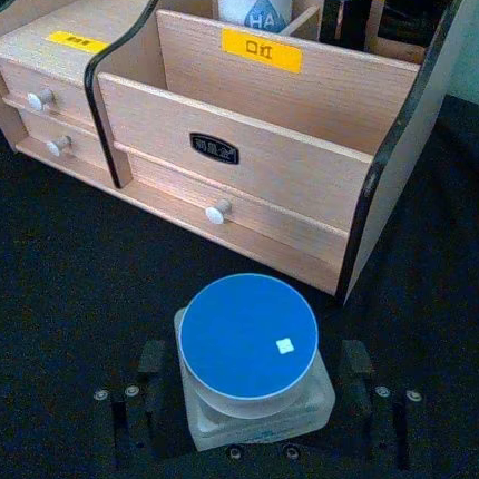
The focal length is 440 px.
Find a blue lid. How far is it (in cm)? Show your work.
Position in the image: (250, 326)
Opposite edges: (179, 336), (316, 336)
Span in the image = 316 − 179 = 137 px
True span ≈ 5.0 cm
Distance = focal length × true span / span in the image = 440 × 5.0 / 137 = 16.1 cm
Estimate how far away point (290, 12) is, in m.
0.260
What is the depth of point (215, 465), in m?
0.100
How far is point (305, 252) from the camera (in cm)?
25.4
